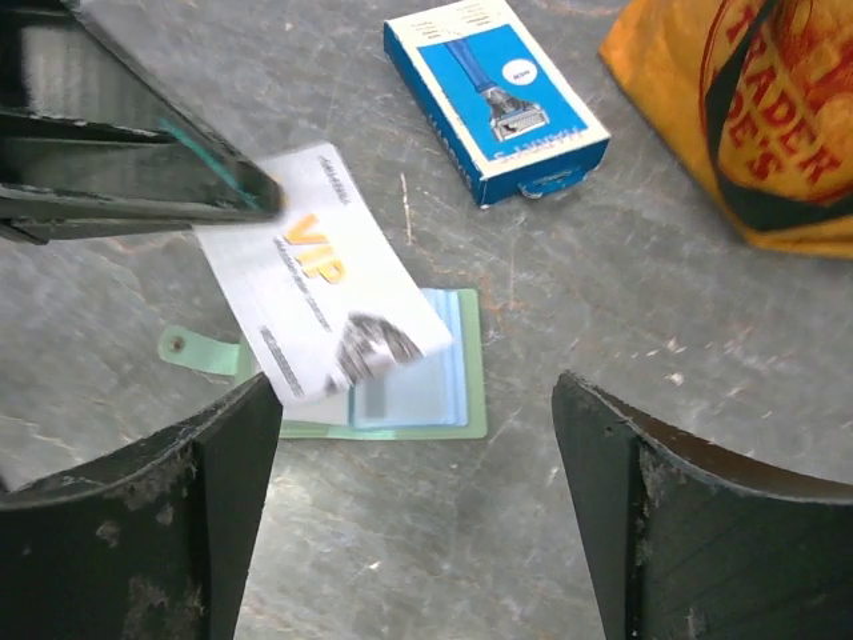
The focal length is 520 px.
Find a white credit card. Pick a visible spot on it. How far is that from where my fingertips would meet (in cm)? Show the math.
Where the fingertips would meet: pixel (416, 383), depth ≈ 14.9 cm
White credit card: pixel (327, 286), depth ≈ 16.3 cm
Ahead = object depth - fingertip depth = 16.3 - 14.9 = 1.4 cm
Right of the fingertips ≈ -2.8 cm
Down from the fingertips ≈ -2.9 cm
Straight-line distance = √(ahead² + right² + down²) = √(1.4² + (-2.8)² + (-2.9)²) = 4.3 cm
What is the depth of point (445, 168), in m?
0.42
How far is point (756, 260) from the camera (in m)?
0.40
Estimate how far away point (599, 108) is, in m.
0.46
